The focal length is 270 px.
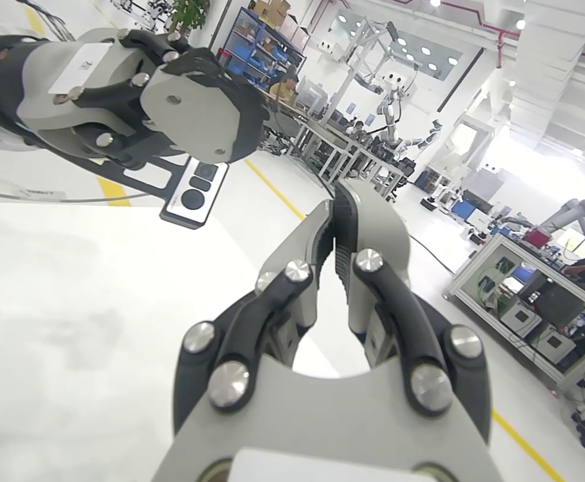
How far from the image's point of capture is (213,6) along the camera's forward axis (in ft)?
13.97

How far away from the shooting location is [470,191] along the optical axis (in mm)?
5729

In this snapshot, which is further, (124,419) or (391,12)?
(391,12)

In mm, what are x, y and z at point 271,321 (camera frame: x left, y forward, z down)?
(5, 77, 21)

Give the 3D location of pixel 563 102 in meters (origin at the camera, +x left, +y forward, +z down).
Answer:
(-5.496, 4.221, -2.774)

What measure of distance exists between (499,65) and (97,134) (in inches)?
289.32

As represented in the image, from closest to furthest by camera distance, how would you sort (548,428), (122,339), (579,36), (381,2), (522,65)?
(122,339) < (548,428) < (579,36) < (522,65) < (381,2)

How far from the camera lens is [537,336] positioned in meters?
2.43

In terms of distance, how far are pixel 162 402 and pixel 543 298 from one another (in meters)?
3.50

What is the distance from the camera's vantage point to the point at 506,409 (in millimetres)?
1842

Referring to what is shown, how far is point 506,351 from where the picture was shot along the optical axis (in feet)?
8.38

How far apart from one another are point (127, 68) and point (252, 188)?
257.5 cm

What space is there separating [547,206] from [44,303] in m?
7.43

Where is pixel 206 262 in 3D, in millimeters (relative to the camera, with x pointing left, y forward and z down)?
(154, 537, 34)

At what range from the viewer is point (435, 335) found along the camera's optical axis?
7.0 cm

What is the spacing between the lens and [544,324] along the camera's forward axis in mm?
2390

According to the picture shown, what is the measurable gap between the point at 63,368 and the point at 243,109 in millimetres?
333

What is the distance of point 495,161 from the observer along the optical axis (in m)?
5.53

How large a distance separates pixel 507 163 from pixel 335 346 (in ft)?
22.01

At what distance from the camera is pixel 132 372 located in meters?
0.35

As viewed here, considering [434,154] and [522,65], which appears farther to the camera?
[434,154]

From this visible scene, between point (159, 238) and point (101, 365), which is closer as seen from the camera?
point (101, 365)

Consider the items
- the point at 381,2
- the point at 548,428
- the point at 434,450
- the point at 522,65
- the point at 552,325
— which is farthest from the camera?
the point at 381,2
